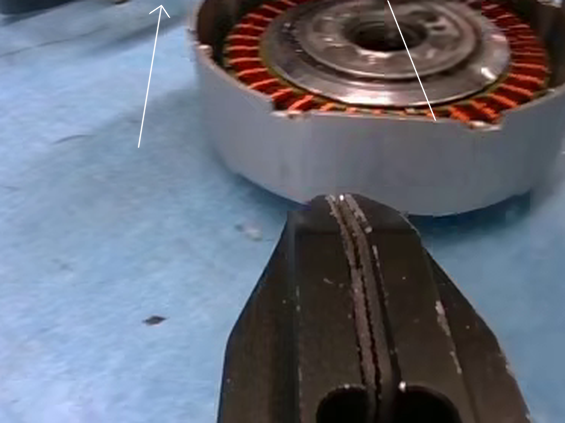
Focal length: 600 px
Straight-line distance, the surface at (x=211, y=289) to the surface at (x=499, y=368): 72 millimetres.
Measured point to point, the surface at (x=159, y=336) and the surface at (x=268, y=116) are 48 millimetres apart.
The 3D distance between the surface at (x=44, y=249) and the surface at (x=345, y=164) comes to 69 millimetres.
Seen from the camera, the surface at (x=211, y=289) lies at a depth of 125 millimetres.
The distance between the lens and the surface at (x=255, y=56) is 145 millimetres.
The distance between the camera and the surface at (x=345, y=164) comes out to 120 millimetres.
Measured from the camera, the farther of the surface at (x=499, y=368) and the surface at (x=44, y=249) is the surface at (x=44, y=249).
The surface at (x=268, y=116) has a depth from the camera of 120 millimetres.
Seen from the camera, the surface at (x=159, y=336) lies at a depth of 117 millimetres.
